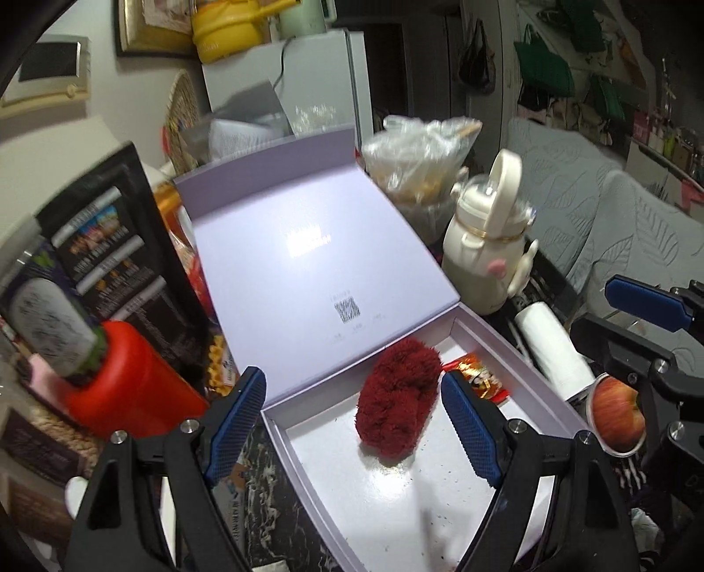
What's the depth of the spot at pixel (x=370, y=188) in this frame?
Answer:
around 0.309 metres
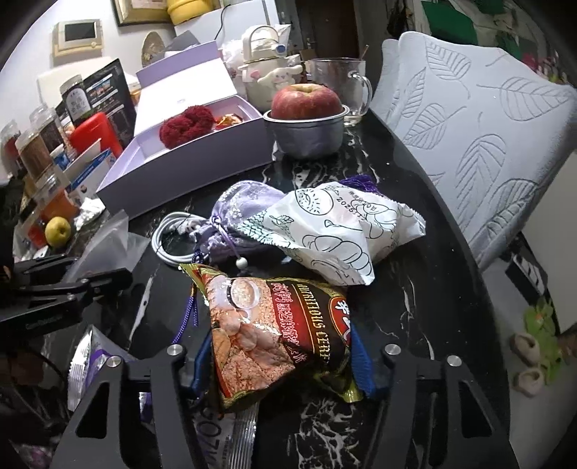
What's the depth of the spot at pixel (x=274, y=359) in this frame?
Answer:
around 0.083 metres
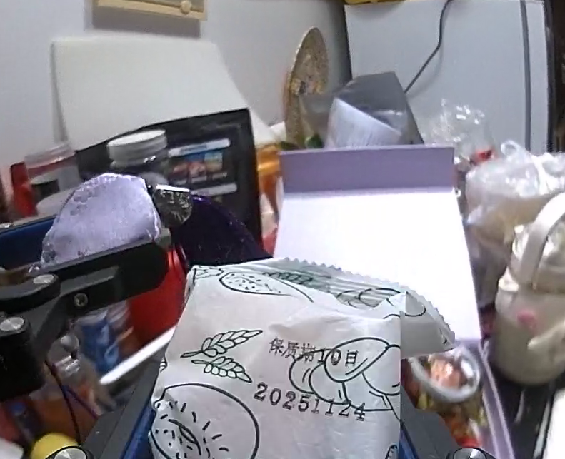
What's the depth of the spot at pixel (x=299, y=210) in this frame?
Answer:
around 0.550 metres
